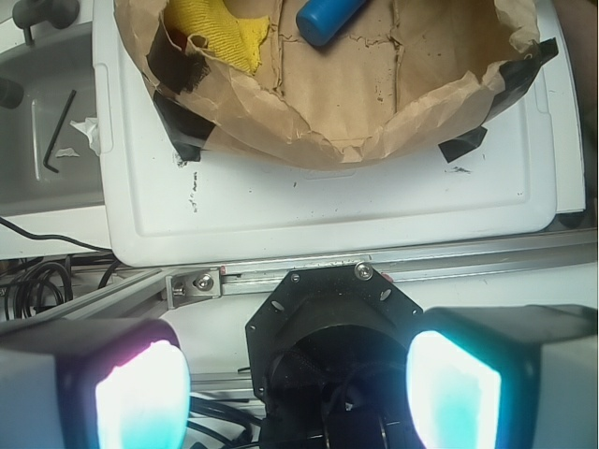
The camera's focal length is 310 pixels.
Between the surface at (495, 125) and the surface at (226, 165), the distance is twenty-five centimetres.
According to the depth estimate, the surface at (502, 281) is twenty-seven centimetres from the camera.
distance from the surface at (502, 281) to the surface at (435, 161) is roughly thirteen centimetres
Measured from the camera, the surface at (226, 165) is twenty-eight centimetres away.
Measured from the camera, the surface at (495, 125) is twenty-seven centimetres away.
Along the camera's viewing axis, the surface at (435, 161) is twenty-seven centimetres out.
